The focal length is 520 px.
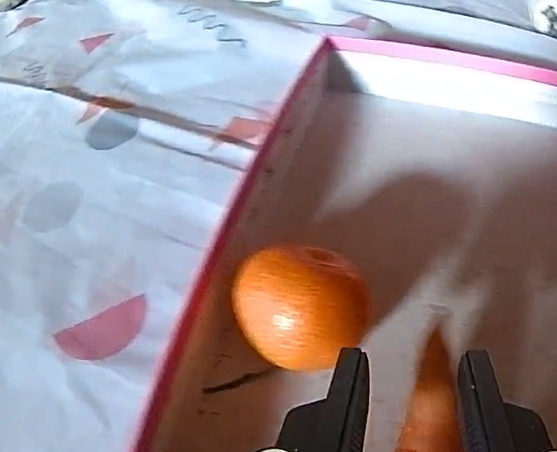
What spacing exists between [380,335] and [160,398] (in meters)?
0.075

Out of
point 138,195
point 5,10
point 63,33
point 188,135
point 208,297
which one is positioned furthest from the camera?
point 5,10

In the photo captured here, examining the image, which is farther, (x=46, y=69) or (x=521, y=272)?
(x=46, y=69)

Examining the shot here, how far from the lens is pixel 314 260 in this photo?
0.477ft

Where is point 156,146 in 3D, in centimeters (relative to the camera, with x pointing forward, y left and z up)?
(24.3, 6.0, 3.7)

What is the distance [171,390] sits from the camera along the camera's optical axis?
0.133m

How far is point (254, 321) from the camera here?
0.462ft

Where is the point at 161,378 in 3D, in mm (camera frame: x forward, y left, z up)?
(131, 32, -40)

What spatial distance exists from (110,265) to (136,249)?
12 mm

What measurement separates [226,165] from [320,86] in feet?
0.201

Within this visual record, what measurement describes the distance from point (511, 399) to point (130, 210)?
0.167 m

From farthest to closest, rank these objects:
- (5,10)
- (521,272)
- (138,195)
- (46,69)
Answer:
(5,10), (46,69), (138,195), (521,272)

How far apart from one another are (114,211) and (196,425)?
0.106m

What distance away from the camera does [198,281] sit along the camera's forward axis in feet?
0.495

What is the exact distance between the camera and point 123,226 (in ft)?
0.693

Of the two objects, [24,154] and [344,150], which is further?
[24,154]

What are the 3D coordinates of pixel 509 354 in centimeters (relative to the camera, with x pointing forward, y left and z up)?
(15.4, -7.5, -4.3)

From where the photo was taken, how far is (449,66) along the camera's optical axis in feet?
0.764

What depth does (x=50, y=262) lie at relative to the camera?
0.201 metres

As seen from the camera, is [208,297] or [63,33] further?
[63,33]

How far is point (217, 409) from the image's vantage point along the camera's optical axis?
15.1cm

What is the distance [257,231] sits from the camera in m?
0.187

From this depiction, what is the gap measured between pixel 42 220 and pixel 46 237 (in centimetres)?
1.2
